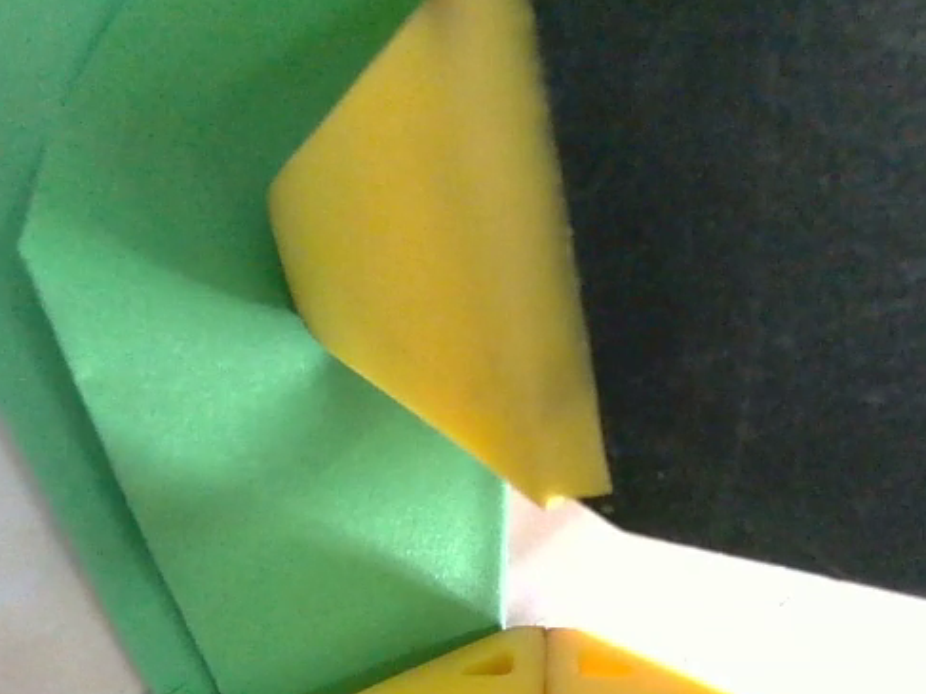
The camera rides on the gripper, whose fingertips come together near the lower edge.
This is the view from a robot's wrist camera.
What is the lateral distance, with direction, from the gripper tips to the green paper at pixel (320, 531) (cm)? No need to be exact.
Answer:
It comes to 2 centimetres to the left.
